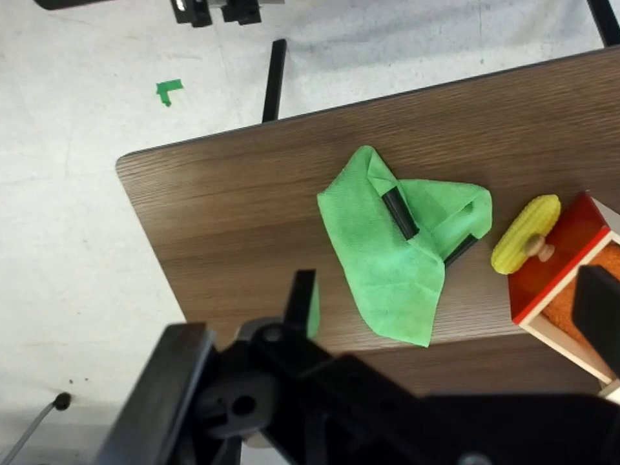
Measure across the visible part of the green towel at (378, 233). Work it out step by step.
Physical size ≈ 14.3 cm
Edge pixels: (317, 201), (445, 269)
Apparent size = √((445 - 317)² + (269 - 201)²) = 145 px
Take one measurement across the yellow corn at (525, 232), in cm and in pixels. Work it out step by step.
Physical size ≈ 9.1 cm
Edge pixels: (495, 271), (556, 195)
Apparent size = √((556 - 495)² + (271 - 195)²) = 97 px
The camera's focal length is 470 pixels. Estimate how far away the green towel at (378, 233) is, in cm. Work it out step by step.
Distance from the camera = focal length × physical size / apparent size = 470 × 14.3 / 145 = 46.4 cm
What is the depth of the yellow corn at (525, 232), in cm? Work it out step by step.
Distance from the camera = focal length × physical size / apparent size = 470 × 9.1 / 97 = 44.1 cm
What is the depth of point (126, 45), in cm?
122.7
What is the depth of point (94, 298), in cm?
167.9
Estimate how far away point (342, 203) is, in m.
0.457
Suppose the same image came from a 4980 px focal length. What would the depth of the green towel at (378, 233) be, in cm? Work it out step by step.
Distance from the camera = focal length × physical size / apparent size = 4980 × 14.3 / 145 = 491.1 cm
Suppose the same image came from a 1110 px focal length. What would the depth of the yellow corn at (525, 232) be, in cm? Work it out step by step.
Distance from the camera = focal length × physical size / apparent size = 1110 × 9.1 / 97 = 104.1 cm
